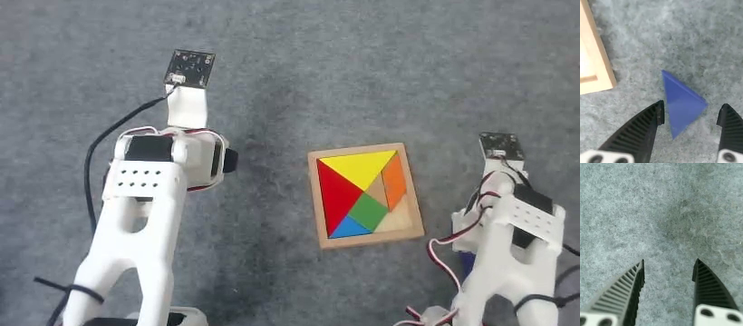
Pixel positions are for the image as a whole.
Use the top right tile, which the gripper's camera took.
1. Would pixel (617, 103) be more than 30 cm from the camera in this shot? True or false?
false
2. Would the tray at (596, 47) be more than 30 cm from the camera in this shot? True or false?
false
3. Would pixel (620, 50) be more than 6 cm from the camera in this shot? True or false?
true
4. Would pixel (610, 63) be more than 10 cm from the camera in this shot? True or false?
true
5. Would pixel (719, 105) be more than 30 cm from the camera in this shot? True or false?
false
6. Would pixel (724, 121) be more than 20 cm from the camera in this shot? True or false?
false
